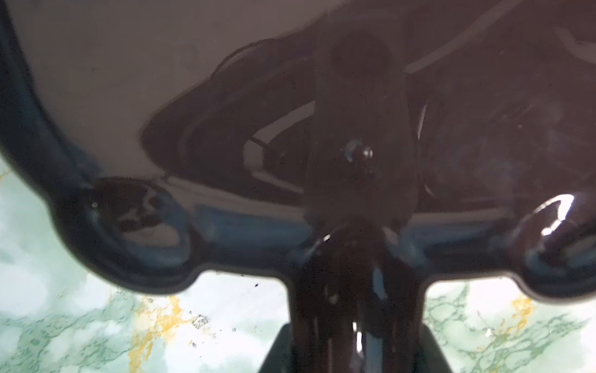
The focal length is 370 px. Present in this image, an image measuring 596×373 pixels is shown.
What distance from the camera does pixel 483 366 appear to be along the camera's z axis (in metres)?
0.180

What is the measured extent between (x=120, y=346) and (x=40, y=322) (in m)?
0.043

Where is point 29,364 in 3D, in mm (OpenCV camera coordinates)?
(-145, 88, 241)

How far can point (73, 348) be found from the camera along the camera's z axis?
9.04 inches

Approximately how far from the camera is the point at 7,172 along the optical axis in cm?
18.8

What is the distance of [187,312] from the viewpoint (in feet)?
0.667

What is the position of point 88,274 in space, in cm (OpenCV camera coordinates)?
(-10.1, 3.8, 20.5)

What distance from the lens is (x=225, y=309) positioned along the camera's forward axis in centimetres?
19.8

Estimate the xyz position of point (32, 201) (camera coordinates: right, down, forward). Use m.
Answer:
(-0.121, 0.004, 0.193)

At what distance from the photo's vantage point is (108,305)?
21.1 centimetres

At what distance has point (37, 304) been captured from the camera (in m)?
0.221

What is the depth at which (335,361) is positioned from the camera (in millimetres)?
80

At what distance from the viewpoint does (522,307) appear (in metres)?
0.162
